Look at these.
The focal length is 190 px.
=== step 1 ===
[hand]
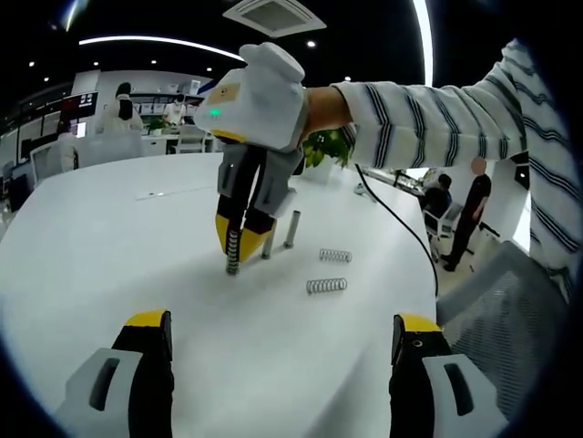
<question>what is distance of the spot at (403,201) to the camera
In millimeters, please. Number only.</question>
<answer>1015</answer>
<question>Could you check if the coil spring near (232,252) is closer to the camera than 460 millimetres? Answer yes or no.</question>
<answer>Yes.</answer>
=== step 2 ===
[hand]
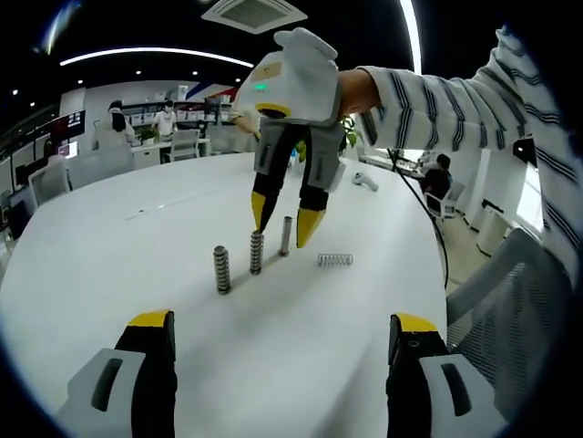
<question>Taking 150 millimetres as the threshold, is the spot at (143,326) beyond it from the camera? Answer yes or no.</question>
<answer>No.</answer>
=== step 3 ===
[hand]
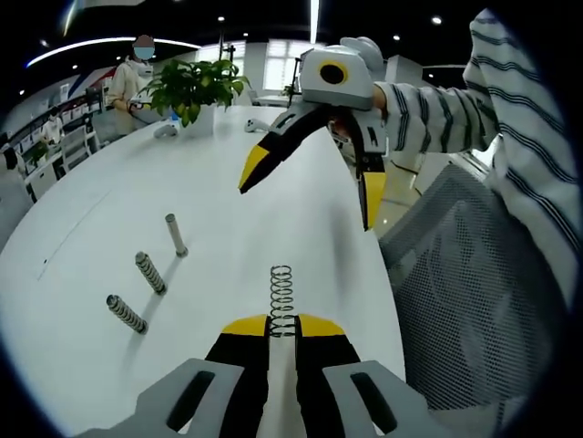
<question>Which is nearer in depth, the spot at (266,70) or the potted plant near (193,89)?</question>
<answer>potted plant near (193,89)</answer>
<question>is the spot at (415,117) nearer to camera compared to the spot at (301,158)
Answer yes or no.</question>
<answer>Yes.</answer>
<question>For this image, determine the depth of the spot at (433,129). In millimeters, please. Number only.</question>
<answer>200</answer>
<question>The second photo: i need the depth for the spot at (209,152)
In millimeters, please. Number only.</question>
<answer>2436</answer>
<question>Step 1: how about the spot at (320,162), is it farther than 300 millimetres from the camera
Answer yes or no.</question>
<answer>Yes.</answer>
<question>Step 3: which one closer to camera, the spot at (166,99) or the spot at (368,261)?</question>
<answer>spot at (368,261)</answer>
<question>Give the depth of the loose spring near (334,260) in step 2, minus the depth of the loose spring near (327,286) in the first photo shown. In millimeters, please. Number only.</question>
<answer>43</answer>
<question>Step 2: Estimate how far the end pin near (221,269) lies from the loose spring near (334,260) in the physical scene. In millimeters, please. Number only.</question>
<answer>164</answer>
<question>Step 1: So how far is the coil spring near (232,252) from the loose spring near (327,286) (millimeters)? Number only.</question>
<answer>124</answer>
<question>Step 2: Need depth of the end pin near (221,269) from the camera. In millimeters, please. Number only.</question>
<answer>186</answer>
